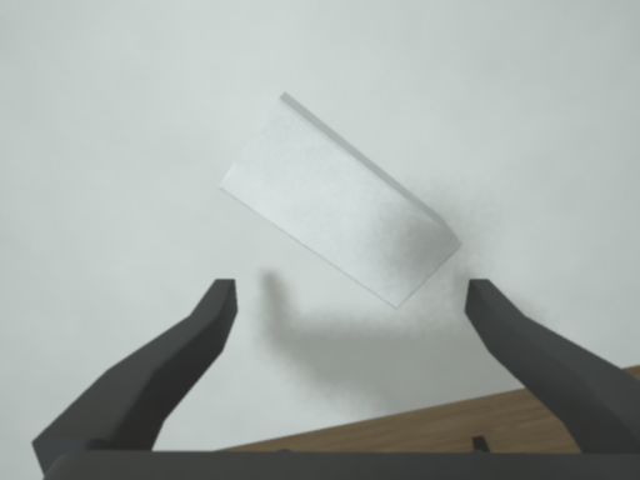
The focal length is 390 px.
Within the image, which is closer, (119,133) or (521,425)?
(119,133)

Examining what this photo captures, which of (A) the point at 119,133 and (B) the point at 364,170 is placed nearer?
(B) the point at 364,170

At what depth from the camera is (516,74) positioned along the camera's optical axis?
153mm

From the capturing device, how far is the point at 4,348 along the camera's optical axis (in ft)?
0.672

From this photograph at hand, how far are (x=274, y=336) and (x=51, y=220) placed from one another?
0.381 ft

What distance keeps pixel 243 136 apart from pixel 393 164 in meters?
0.064

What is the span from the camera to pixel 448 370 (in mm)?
215

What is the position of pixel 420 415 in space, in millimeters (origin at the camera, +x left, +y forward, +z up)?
(-328, 1283, -573)

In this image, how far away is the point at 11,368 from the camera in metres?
0.210

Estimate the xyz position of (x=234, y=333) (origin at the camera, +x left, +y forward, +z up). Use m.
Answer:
(0.044, 0.203, -0.048)

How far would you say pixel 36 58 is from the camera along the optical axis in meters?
0.148

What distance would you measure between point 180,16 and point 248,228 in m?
0.086

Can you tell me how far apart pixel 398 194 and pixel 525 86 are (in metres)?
0.070

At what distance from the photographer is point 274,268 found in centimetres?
18.7

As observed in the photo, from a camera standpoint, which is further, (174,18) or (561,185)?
(561,185)

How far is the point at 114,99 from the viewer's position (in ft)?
0.507

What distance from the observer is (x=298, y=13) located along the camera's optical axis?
0.143 meters
